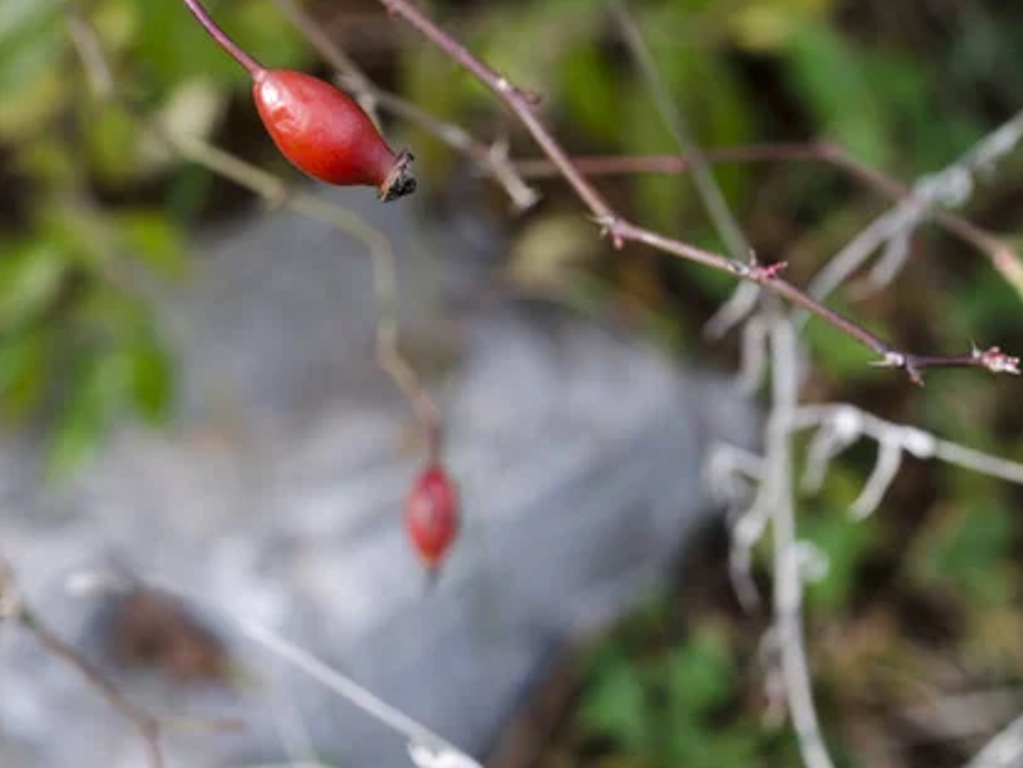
Query: What depth does the camera see the ripe red berry at (328, 135) at?
(a) 485 millimeters (b) 2045 millimeters (c) 236 millimeters (d) 996 millimeters
Result: (c) 236 millimeters
Query: How far does the ripe red berry at (328, 135) extend at its longest?
(a) 32 millimeters (b) 19 millimeters
Result: (b) 19 millimeters
Query: Please work out how wide the ripe red berry at (328, 135) is.
Result: 9 millimeters
